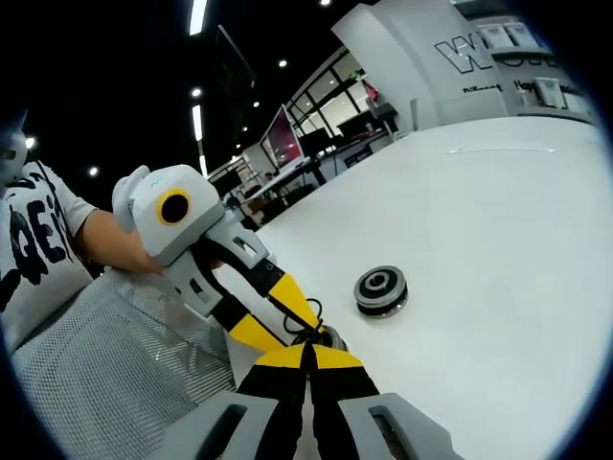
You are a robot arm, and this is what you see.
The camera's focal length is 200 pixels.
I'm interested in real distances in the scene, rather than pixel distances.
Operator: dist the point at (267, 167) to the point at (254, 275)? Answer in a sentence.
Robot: Taking depth into account, the point at (267, 167) and the point at (254, 275) are 470.1 cm apart.
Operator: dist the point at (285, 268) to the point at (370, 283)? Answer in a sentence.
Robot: Taking depth into account, the point at (285, 268) and the point at (370, 283) are 16.9 cm apart.
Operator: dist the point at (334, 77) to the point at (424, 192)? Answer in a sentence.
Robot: Taking depth into account, the point at (334, 77) and the point at (424, 192) are 371.0 cm apart.
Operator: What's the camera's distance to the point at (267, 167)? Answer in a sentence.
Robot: The distance between the lens and the point at (267, 167) is 438.8 cm.
